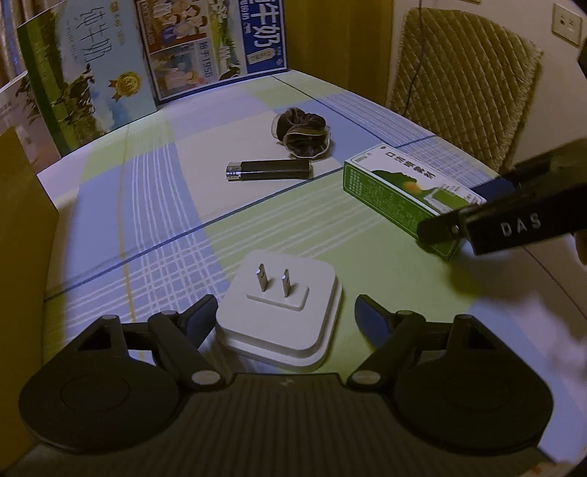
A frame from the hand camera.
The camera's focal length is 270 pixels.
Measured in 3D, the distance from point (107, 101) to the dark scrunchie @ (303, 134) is 36 cm.
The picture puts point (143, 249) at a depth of 21 cm.
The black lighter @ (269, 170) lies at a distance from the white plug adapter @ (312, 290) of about 14 cm.
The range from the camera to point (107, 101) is 35 cm.
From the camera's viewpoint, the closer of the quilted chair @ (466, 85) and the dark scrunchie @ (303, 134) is the dark scrunchie.
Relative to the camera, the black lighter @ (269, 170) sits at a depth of 25 cm.
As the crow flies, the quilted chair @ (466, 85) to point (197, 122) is 66 cm.
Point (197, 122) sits 36 cm from the camera.
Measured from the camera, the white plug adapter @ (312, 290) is 14 cm away.
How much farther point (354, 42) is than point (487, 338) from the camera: 59 cm.
